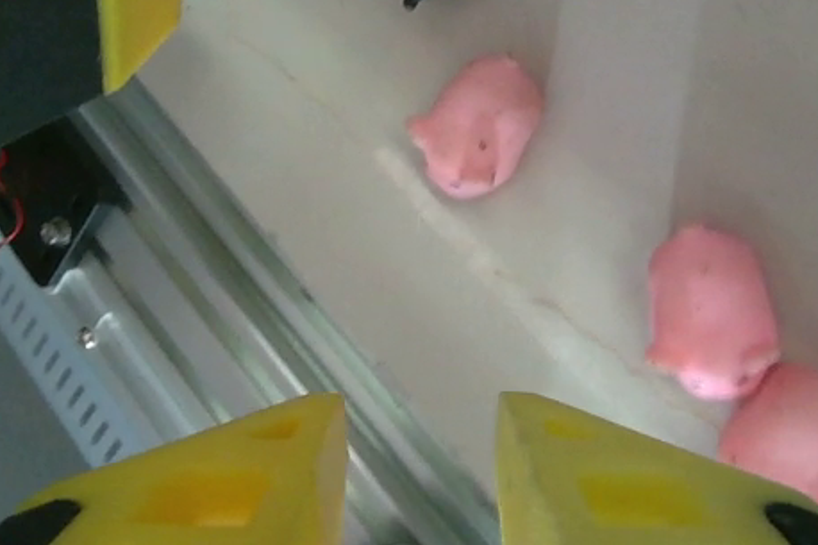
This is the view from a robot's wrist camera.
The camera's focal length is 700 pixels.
From the viewpoint of this photo, the pink pig at (474, 136) is 20.5 centimeters away.
Edge to edge, the pink pig at (474, 136) spans 4.2 centimeters.
